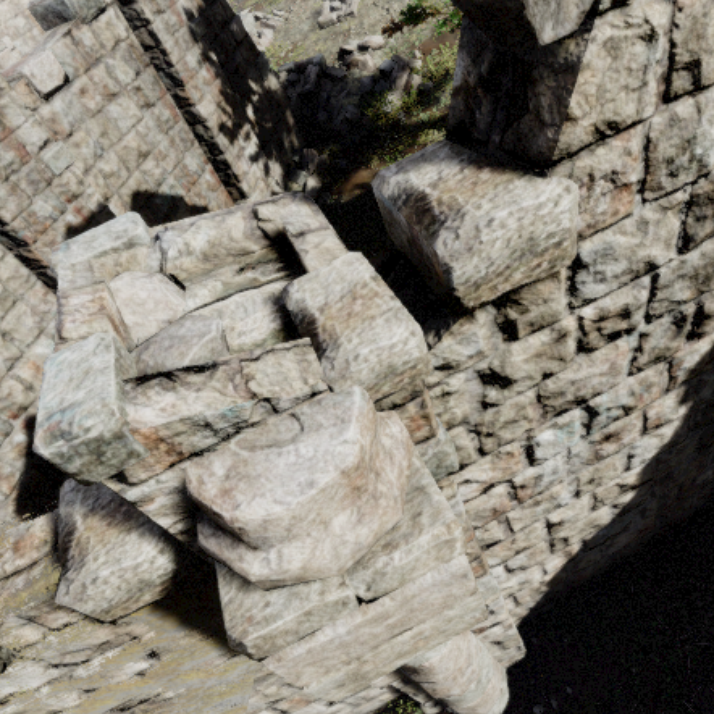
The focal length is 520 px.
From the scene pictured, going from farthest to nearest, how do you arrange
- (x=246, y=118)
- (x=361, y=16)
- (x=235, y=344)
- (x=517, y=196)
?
(x=361, y=16)
(x=246, y=118)
(x=235, y=344)
(x=517, y=196)

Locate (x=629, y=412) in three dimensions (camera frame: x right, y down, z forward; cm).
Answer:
(200, 40, 385)

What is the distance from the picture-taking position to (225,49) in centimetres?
1026

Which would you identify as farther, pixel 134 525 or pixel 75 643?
pixel 75 643

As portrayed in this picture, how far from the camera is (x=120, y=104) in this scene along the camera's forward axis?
25.2 ft

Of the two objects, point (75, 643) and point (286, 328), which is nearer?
point (286, 328)

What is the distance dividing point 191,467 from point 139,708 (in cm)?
320

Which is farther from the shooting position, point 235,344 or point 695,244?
point 695,244

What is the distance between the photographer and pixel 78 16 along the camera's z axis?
22.9ft

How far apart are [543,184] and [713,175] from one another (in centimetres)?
106

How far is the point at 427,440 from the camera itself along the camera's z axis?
2.53 meters

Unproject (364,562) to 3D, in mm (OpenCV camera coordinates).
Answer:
(28, 803, 2067)

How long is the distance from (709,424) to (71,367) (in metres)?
4.94

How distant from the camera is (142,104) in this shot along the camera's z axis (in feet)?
26.6

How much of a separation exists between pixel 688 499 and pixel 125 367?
19.8 ft

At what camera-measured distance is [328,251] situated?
250 centimetres

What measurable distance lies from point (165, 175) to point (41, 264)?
3.14 metres

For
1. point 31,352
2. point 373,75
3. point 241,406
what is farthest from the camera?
point 373,75

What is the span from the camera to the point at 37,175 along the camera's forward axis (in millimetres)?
6020

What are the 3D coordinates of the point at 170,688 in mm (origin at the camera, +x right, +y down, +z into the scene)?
(-1412, 2500, 4005)

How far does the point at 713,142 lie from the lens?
2.39 metres

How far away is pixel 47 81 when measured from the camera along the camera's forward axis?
6.50 metres

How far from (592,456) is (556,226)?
250 cm
